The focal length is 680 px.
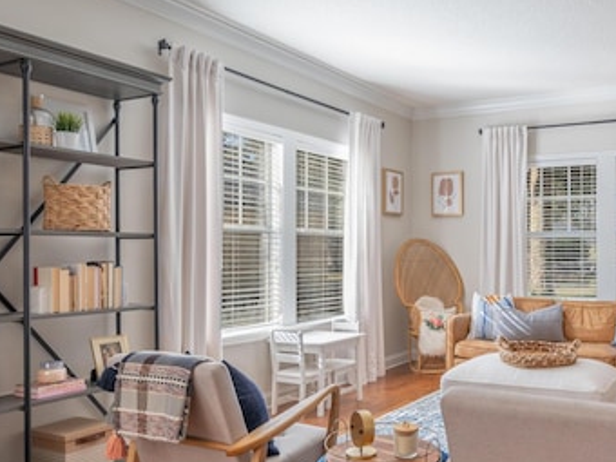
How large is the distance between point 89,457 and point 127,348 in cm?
62

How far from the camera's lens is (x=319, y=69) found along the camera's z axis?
5764 mm

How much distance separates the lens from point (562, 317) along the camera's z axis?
5.53 metres

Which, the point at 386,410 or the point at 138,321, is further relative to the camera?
the point at 386,410

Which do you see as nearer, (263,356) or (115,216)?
(115,216)

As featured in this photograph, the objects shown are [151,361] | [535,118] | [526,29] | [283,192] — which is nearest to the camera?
[151,361]

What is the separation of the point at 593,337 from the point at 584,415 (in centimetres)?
417

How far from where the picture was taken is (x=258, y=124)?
5236 mm

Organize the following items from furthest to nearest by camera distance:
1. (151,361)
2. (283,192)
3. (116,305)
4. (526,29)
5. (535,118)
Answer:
(535,118), (283,192), (526,29), (116,305), (151,361)

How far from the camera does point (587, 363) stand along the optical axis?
436cm

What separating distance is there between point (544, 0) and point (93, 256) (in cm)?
306

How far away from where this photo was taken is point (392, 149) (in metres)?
7.11

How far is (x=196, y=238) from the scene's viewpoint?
14.4 feet

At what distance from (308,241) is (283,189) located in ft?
1.90

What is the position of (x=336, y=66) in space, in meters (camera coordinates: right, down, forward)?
(0.25, -1.37, 5.80)

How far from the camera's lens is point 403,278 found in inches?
274

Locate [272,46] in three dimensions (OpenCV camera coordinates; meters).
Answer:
(-0.25, -1.36, 5.17)

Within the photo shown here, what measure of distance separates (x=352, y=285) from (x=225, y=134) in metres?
1.91

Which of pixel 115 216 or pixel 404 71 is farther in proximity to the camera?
pixel 404 71

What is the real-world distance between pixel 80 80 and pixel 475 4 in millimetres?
2352

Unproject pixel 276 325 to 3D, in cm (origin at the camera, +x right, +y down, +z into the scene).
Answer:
(-25, 76, 546)

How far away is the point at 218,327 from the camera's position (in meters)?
4.55

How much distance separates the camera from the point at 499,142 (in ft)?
22.3
